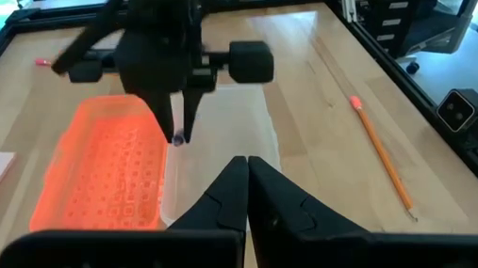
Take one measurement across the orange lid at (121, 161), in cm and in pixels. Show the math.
Physical span ~ 14.9 cm
Edge pixels: (50, 163), (164, 161)
Apparent span = sqrt((164 - 50)**2 + (163 - 161)**2) = 114 px
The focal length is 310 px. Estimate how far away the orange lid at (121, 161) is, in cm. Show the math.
Depth = focal length * physical span / apparent span = 310 * 14.9 / 114 = 40.5 cm
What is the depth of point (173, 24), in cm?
23.8
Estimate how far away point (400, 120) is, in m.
0.439
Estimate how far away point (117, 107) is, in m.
0.461
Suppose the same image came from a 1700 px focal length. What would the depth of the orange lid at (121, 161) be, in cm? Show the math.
Depth = focal length * physical span / apparent span = 1700 * 14.9 / 114 = 222.2 cm
